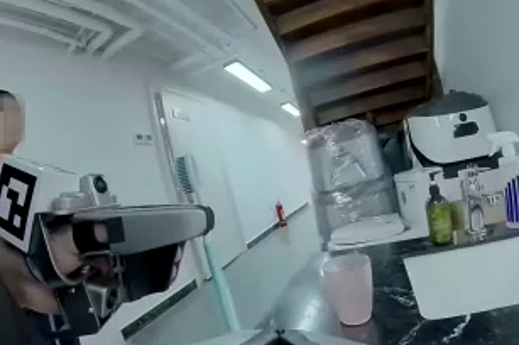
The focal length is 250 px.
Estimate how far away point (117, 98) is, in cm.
185.4
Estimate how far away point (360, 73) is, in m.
2.264
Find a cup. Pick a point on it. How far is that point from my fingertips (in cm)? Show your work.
Where the fingertips would meet: at (265, 329), depth ≈ 10.7 cm
Cup: at (345, 286), depth ≈ 35.9 cm
Ahead = object depth - fingertip depth = 35.9 - 10.7 = 25.2 cm
Right of the fingertips ≈ 10.1 cm
Down from the fingertips ≈ 6.1 cm
Straight-line distance = sqrt(ahead^2 + right^2 + down^2) = sqrt(25.2^2 + 10.1^2 + 6.1^2) = 27.8 cm
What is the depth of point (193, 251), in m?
2.398
